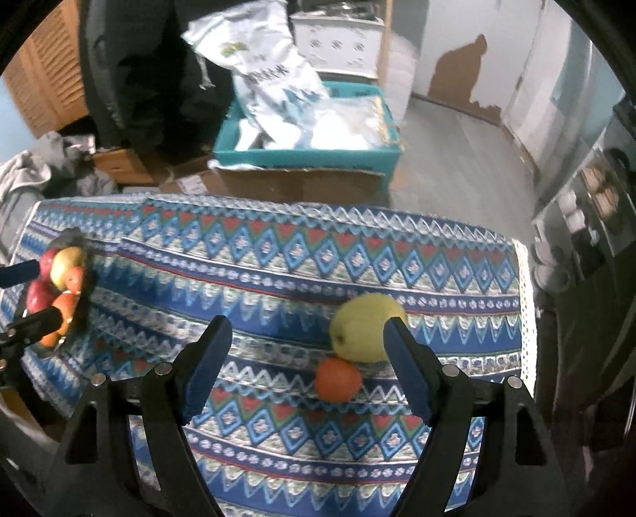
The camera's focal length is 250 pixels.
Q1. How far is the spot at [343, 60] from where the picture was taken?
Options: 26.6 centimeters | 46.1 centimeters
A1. 46.1 centimeters

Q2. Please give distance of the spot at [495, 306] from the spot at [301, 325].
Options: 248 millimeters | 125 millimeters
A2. 248 millimeters

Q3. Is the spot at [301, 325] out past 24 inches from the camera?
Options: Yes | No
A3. No

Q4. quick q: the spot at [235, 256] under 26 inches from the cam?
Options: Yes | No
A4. Yes

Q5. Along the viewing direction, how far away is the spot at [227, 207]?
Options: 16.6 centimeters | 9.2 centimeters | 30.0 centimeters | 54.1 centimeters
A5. 30.0 centimeters

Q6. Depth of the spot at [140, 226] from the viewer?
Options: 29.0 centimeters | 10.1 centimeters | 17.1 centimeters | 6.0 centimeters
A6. 29.0 centimeters

